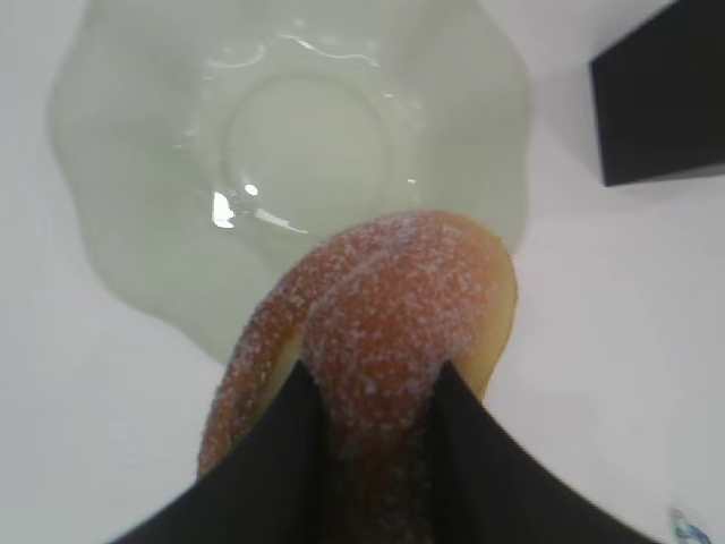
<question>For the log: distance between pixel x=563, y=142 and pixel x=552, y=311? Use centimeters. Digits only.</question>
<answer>9.5</answer>
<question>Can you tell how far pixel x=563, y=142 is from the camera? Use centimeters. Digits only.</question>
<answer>31.4</answer>
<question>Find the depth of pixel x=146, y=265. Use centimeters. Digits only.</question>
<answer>26.8</answer>
